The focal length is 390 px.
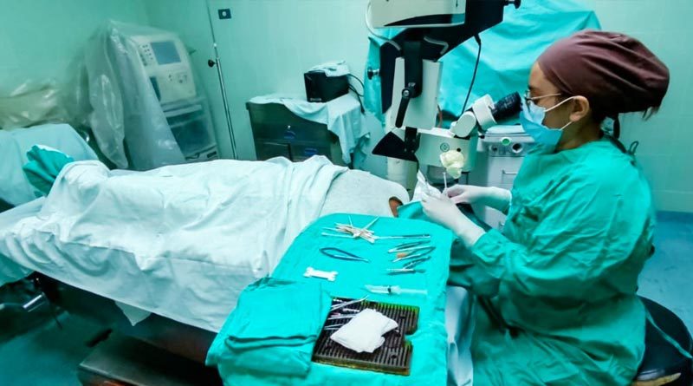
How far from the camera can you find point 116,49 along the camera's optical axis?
266 cm

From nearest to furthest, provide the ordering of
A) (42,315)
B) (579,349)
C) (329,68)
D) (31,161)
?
(579,349), (31,161), (42,315), (329,68)

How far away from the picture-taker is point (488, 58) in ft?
6.66

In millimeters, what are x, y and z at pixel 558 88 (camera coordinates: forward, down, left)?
(867, -233, -471)

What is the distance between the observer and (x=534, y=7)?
79.9 inches

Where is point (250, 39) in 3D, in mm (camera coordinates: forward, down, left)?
(3127, -1229, 767)

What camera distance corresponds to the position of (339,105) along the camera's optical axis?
2.73 metres

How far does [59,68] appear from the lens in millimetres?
2773

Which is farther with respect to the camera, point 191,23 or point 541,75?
point 191,23

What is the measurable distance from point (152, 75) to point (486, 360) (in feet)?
9.14

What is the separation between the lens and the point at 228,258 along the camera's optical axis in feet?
4.25

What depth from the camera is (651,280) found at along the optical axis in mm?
2020

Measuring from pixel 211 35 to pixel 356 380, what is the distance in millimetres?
3258

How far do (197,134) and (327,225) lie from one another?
260cm

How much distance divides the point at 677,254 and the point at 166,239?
8.65 ft

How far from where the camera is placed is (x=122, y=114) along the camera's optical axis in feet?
9.16

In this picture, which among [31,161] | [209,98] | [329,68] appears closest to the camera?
[31,161]

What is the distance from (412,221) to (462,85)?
1267 millimetres

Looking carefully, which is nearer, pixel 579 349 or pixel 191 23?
pixel 579 349

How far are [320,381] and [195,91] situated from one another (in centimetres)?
302

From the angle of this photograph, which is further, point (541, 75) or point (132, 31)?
point (132, 31)

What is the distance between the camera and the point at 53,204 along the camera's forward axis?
158cm

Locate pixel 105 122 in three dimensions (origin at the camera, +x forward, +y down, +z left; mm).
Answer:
(2754, -495, 1703)
